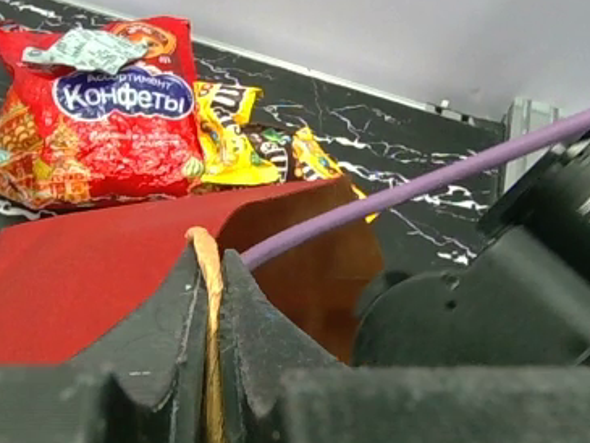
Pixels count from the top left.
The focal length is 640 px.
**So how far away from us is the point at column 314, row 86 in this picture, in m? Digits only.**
0.690

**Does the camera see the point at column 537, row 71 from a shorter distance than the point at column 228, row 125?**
no

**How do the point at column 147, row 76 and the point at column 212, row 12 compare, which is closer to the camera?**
point at column 147, row 76

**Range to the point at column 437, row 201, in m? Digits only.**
0.621

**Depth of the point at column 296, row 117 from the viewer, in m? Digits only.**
0.657

